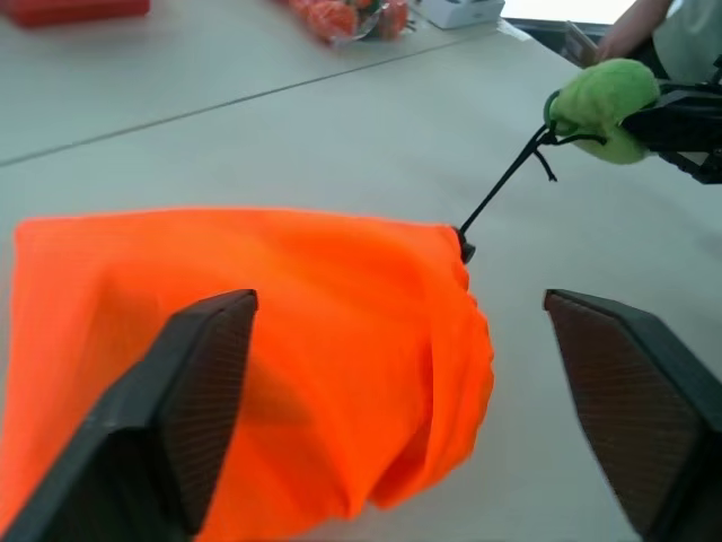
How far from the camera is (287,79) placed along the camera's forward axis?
35.8 cm

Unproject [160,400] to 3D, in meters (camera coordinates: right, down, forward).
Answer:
(-0.027, 0.018, 0.060)

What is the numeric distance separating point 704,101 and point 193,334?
0.833 ft

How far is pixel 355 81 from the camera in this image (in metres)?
0.394

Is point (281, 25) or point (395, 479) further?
point (281, 25)

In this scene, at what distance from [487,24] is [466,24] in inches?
3.08

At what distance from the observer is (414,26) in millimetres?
516

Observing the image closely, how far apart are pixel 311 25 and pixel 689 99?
1.034 ft

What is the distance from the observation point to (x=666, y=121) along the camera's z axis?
21.1 cm

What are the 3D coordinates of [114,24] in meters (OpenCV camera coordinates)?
(-0.186, -0.187, 0.331)

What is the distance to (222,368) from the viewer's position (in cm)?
8.1

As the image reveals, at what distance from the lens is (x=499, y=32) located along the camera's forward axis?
2.114ft

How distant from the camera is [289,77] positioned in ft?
1.188

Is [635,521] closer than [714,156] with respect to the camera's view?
Yes

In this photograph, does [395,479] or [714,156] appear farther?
[714,156]

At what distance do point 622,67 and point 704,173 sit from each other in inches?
3.87

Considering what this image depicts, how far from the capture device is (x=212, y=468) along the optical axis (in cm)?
7.5

